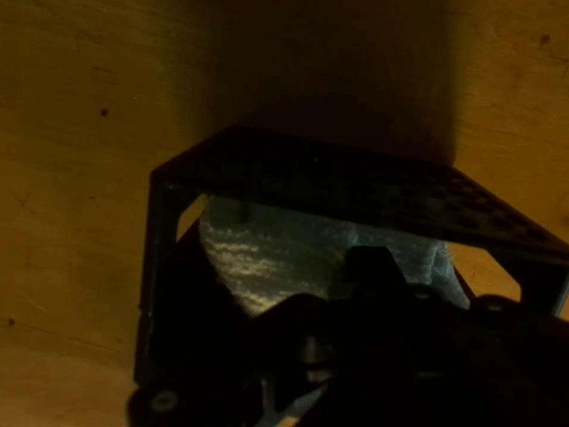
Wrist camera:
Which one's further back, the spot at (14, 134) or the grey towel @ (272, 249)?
The spot at (14, 134) sits farther back.
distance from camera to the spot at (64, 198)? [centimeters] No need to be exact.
Estimated at 28 centimeters.
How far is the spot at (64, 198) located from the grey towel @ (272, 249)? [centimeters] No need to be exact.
I get 17 centimeters.
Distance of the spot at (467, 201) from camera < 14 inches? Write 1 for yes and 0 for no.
1
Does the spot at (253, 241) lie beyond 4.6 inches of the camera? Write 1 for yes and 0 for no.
1
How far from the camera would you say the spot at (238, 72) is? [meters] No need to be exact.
It's 0.25 meters away.
